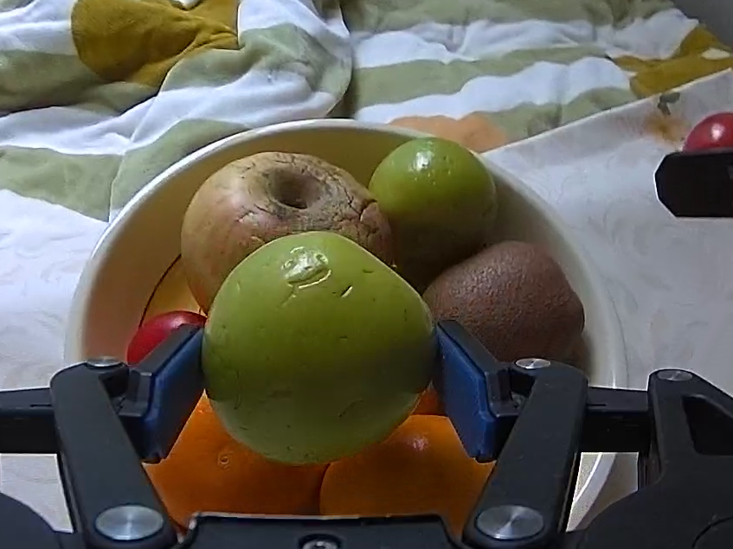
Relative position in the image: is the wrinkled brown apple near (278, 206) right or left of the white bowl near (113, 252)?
Right
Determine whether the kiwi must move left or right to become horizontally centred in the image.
Left
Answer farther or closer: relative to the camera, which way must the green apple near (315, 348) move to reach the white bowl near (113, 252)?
Farther
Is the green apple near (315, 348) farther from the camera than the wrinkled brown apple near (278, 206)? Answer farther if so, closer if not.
Closer
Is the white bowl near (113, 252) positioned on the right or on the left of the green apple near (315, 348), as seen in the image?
Left
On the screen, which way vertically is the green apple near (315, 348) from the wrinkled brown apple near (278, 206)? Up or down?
Down
